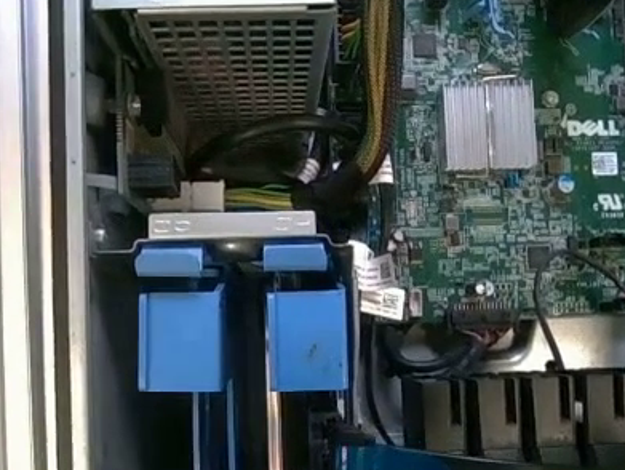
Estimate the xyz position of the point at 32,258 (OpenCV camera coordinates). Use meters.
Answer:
(-0.145, 0.012, 0.321)

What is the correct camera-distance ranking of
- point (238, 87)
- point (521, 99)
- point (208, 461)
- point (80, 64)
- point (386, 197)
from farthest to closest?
point (521, 99), point (386, 197), point (238, 87), point (208, 461), point (80, 64)

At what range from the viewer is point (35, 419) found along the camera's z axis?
0.310 m

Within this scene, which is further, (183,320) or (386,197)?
(386,197)

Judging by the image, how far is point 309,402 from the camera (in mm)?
169

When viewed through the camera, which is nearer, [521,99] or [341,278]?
[341,278]

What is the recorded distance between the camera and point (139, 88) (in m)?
0.197

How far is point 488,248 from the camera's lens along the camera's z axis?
0.312 metres

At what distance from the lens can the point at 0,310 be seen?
12.43 inches

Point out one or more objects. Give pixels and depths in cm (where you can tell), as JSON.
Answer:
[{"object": "disk", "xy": [277, 450], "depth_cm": 16.7}, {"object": "thin blue strip", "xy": [395, 467]}, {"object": "green motherboard", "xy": [579, 144], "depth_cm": 32.2}]

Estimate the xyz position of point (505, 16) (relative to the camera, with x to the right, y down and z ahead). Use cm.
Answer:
(9.6, -10.8, 32.8)

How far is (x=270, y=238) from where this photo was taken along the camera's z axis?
0.552 ft

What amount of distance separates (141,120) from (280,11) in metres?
0.058

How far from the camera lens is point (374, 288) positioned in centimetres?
24.3

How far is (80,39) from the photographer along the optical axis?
159 mm

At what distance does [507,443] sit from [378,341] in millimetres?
92

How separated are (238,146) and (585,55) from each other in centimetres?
19.8

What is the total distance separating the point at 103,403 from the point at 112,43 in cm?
10.0
